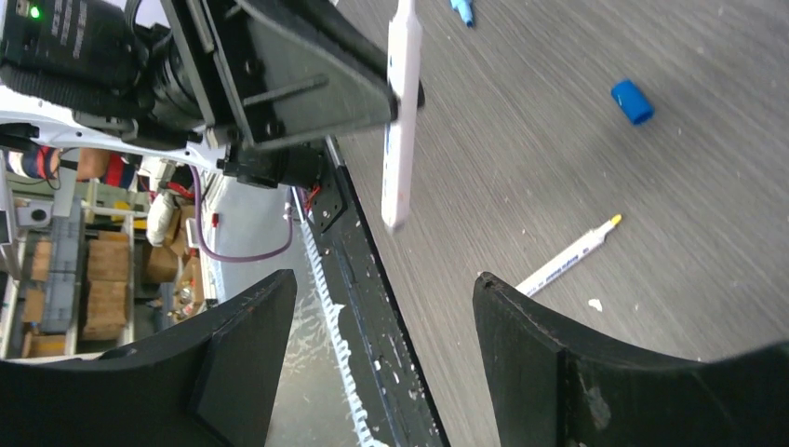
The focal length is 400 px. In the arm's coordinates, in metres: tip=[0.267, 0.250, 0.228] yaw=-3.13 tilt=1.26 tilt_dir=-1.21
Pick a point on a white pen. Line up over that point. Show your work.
White pen: at (593, 239)
Where the gripper would land: (598, 298)
Gap right in the picture: about 0.004 m
Gap up in the picture: about 0.043 m
Picture right, in the arm's axes = (cos(yaw), sin(yaw)) = (cos(-3.13), sin(-3.13)) = (-1.000, -0.012)
Picture up, in the arm's axes = (-sin(yaw), cos(yaw)) = (0.012, -1.000)
Move = gap right * picture right + gap up * picture up = 0.004 * (-1.000, -0.012) + 0.043 * (0.012, -1.000) = (-0.003, -0.043) m
Goal = tip + move = (0.267, 0.250) + (-0.003, -0.043) = (0.264, 0.207) m
Length of the move = sqrt((-0.003)^2 + (-0.043)^2) = 0.043 m
Already lined up (within 0.02 m)? 0.043 >= 0.02, so no
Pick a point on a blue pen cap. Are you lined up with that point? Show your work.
Blue pen cap: at (628, 97)
Where the gripper would land: (598, 298)
Gap right in the picture: about 0.044 m
Gap up in the picture: about 0.138 m
Picture right, in the arm's axes = (cos(yaw), sin(yaw)) = (cos(-3.13), sin(-3.13)) = (-1.000, -0.012)
Picture up, in the arm's axes = (-sin(yaw), cos(yaw)) = (0.012, -1.000)
Move = gap right * picture right + gap up * picture up = 0.044 * (-1.000, -0.012) + 0.138 * (0.012, -1.000) = (-0.042, -0.139) m
Goal = tip + move = (0.267, 0.250) + (-0.042, -0.139) = (0.225, 0.111) m
Length of the move = sqrt((-0.042)^2 + (-0.139)^2) = 0.145 m
Lined up (within 0.02 m)? 0.145 >= 0.02, so no
